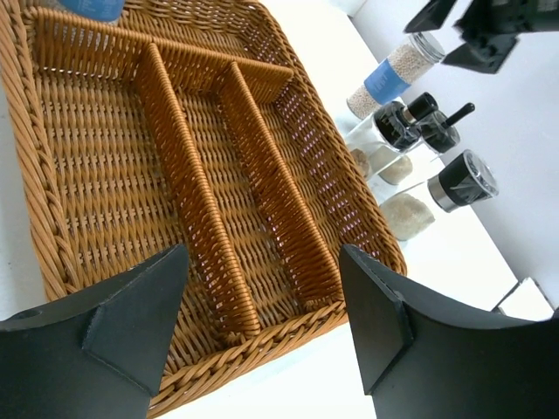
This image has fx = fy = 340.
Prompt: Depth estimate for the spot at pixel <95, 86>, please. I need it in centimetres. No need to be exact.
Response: 30 cm

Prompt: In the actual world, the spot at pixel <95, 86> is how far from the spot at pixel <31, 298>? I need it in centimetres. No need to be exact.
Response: 19 cm

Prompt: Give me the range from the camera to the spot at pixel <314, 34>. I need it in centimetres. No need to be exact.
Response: 64 cm

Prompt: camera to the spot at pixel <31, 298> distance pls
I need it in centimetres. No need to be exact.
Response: 21 cm

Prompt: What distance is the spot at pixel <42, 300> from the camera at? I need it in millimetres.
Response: 208 mm

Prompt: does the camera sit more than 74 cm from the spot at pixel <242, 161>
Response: Nope

